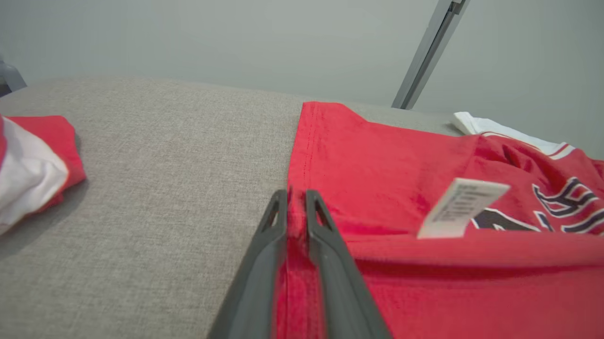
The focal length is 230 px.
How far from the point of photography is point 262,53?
505mm

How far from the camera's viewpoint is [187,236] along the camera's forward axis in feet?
0.43

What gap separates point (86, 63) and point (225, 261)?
64.4 cm

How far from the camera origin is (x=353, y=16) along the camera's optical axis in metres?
0.46

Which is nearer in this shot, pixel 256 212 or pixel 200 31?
pixel 256 212

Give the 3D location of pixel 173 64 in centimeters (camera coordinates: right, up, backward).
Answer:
(-28.0, 22.0, -51.2)

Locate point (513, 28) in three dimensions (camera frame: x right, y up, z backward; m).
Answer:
(0.461, 0.293, -0.475)

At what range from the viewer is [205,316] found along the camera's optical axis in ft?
0.35

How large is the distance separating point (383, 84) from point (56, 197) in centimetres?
59.2

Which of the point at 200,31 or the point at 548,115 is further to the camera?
the point at 548,115

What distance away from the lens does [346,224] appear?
0.14 metres

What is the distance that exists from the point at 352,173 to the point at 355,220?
0.150ft

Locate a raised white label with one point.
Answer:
[463,206]

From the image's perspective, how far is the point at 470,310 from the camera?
11.1 centimetres

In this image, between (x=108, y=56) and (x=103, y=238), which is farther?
(x=108, y=56)

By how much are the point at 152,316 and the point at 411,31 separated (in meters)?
0.60

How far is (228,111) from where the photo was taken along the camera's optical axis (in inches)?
9.64

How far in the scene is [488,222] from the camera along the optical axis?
156 mm
